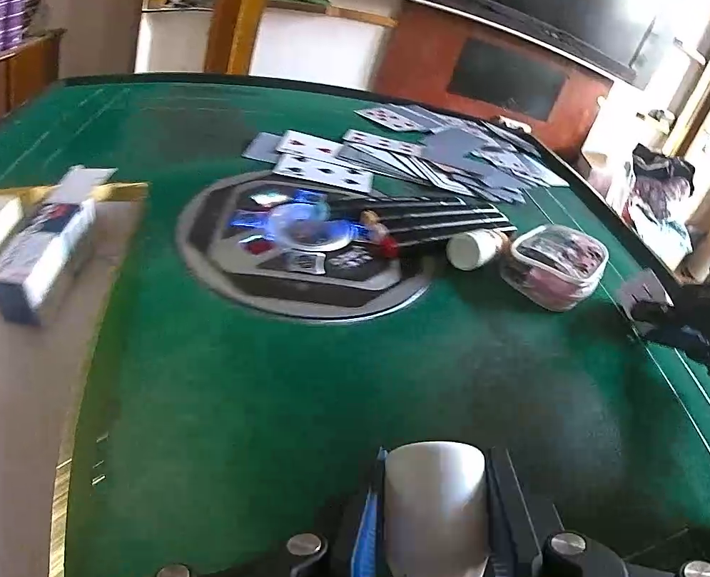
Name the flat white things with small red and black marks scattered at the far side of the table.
They are playing cards.

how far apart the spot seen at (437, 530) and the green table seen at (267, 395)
~0.4 ft

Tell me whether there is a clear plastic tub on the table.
Yes, there is.

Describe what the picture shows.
A gripper holds a white cylindrical object above a green table scattered with playing cards, dark sticks, a clear tub and a box, with a room in the background.

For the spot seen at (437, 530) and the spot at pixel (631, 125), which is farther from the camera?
The spot at pixel (631, 125) is deeper.

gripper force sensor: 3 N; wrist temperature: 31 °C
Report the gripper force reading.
The gripper force sensor reads 3 N.

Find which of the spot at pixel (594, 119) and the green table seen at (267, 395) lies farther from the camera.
That's the spot at pixel (594, 119).

